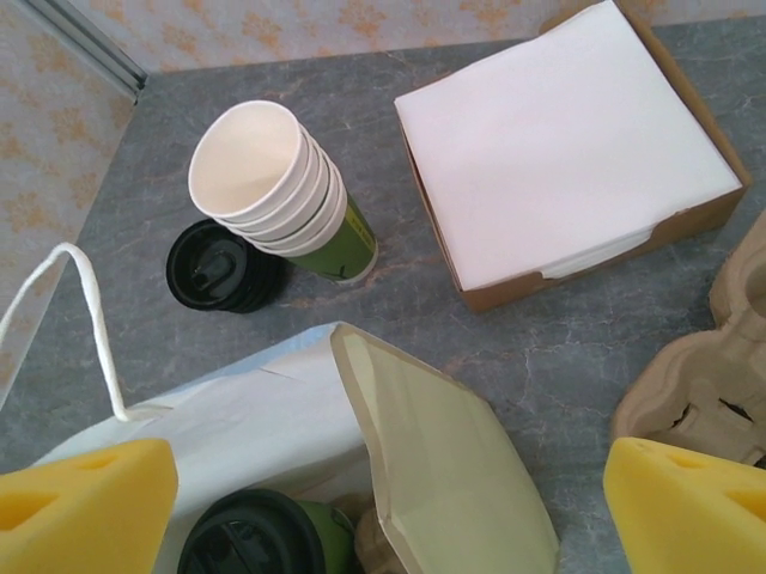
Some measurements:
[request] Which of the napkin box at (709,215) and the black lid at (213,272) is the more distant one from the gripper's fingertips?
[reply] black lid
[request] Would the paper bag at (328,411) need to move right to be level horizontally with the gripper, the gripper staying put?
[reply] yep
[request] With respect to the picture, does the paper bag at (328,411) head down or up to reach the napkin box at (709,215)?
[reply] up
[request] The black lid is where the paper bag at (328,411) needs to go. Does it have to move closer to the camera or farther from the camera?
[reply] farther
